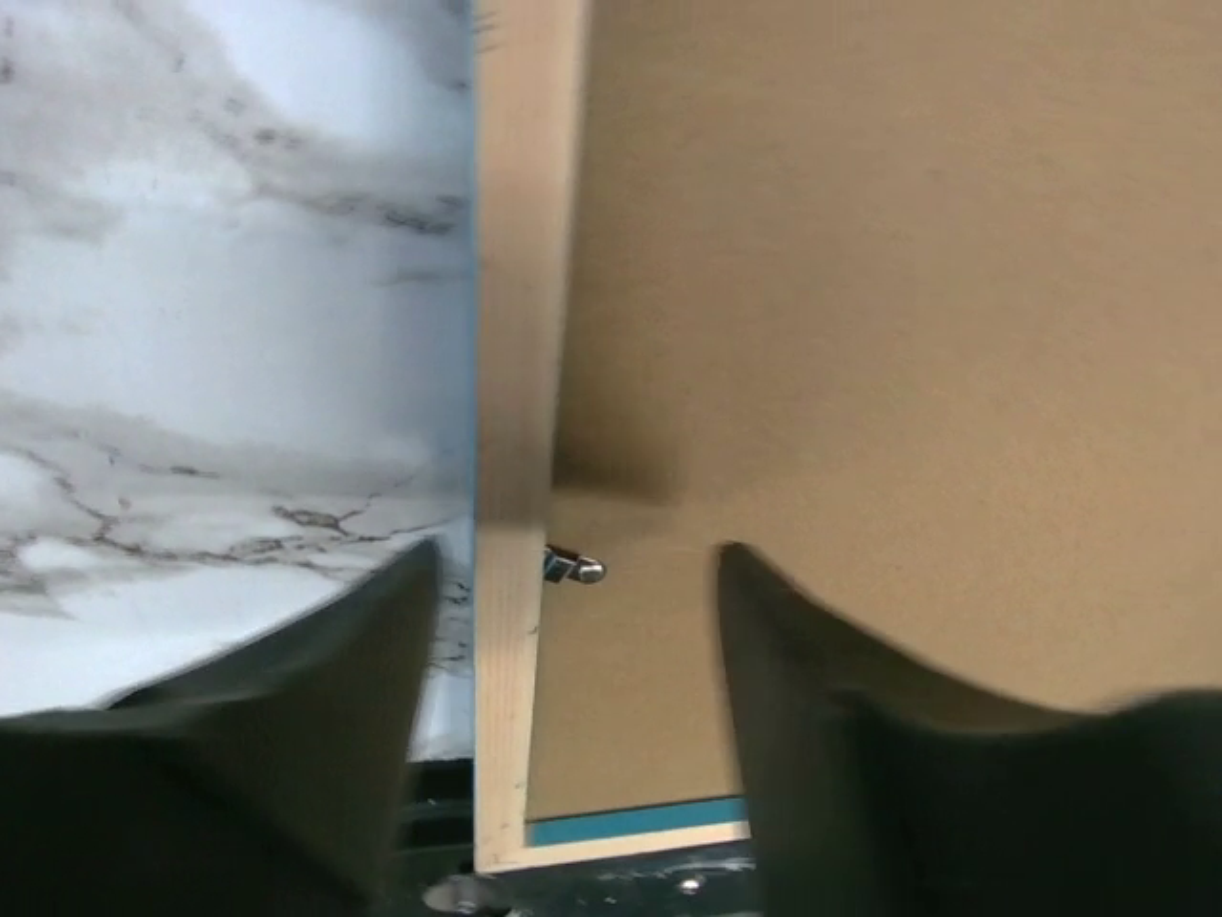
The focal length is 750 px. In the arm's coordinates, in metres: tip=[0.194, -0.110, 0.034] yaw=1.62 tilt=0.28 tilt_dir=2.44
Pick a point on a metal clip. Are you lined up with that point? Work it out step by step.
Metal clip: pixel (562, 564)
Where the gripper would land: (569, 499)
Error right in the image ≈ -0.003 m
Error up in the image ≈ -0.018 m
Image right, in the arm's axes = (cos(yaw), sin(yaw)) = (cos(1.62), sin(1.62)) = (-0.049, 0.999)
Image up, in the arm's axes = (-sin(yaw), cos(yaw)) = (-0.999, -0.049)
Move = error right × image right + error up × image up = -0.003 × (-0.049, 0.999) + (-0.018) × (-0.999, -0.049) = (0.018, -0.002) m
Goal = tip + move = (0.194, -0.110) + (0.018, -0.002) = (0.212, -0.112) m
Distance to move = √(0.018² + (-0.002)²) = 0.018 m
Lined up (within 0.02 m)? 0.018 < 0.02, so yes
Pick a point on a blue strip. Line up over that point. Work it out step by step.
Blue strip: pixel (701, 812)
Where the gripper would land: (569, 499)
Error right in the image ≈ 0.038 m
Error up in the image ≈ -0.145 m
Image right, in the arm's axes = (cos(yaw), sin(yaw)) = (cos(1.62), sin(1.62)) = (-0.049, 0.999)
Image up, in the arm's axes = (-sin(yaw), cos(yaw)) = (-0.999, -0.049)
Move = error right × image right + error up × image up = 0.038 × (-0.049, 0.999) + (-0.145) × (-0.999, -0.049) = (0.143, 0.045) m
Goal = tip + move = (0.194, -0.110) + (0.143, 0.045) = (0.337, -0.065) m
Distance to move = √(0.143² + 0.045²) = 0.150 m
Lined up already (within 0.02 m)? 0.150 ≥ 0.02, so no
